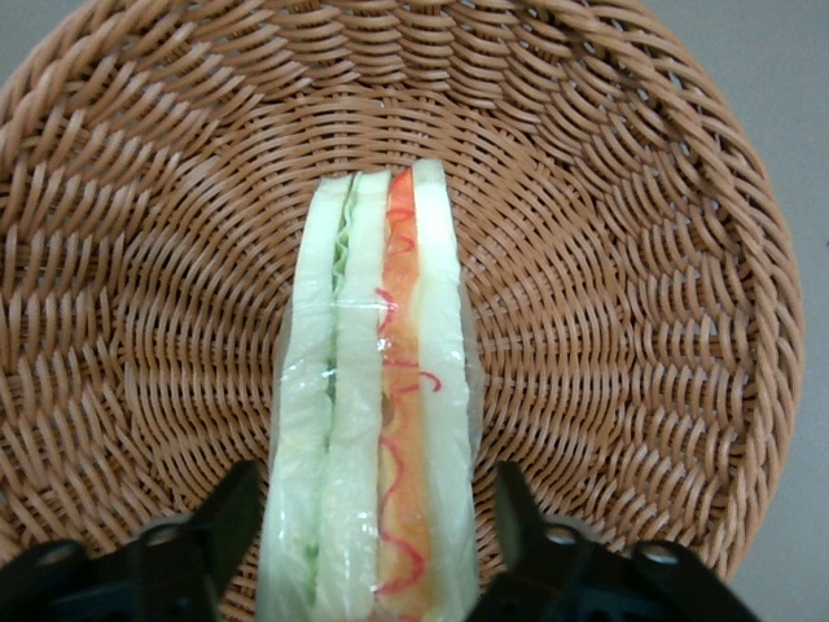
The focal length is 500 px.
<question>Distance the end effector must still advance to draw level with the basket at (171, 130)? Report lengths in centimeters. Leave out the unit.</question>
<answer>4.4</answer>
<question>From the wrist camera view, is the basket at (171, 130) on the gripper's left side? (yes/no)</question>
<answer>Yes.</answer>
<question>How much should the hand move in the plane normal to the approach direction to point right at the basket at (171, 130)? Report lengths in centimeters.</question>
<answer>left: 8.0 / up: 11.7</answer>
